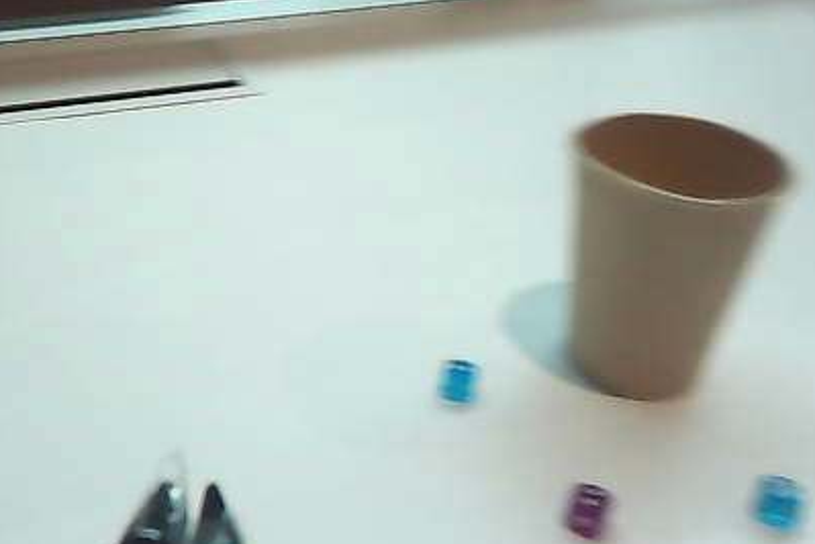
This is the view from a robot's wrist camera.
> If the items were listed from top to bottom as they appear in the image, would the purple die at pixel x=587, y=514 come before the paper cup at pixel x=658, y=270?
no
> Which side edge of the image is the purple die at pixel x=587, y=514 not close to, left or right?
left
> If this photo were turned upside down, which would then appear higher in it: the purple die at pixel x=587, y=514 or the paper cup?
the purple die
